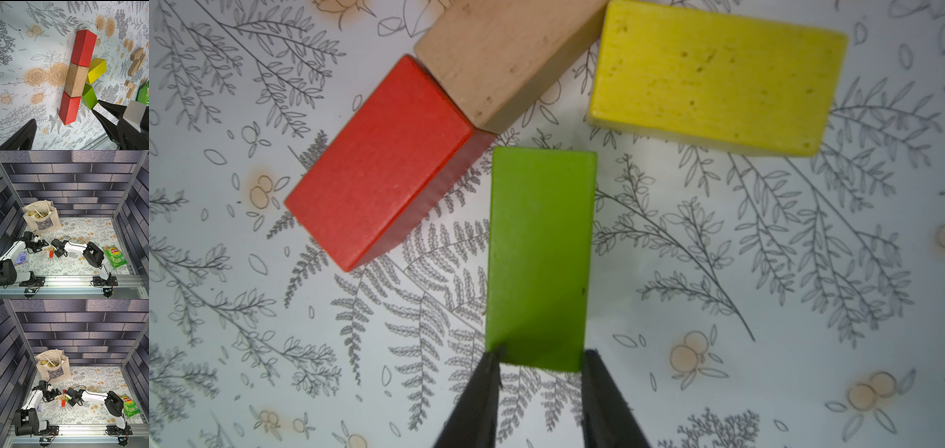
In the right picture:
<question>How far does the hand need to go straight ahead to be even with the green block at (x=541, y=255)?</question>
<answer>0.9 cm.</answer>
